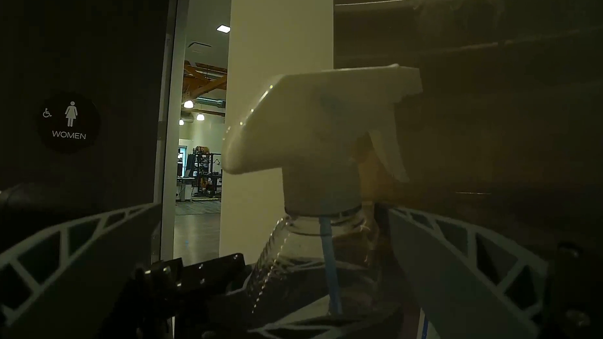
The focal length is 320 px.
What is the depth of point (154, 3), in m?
1.82
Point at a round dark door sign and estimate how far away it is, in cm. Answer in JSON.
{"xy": [66, 117], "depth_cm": 148.8}
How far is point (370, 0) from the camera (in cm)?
23.5
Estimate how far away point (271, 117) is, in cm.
11.6
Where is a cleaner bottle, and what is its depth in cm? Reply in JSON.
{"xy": [306, 121], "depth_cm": 11.8}
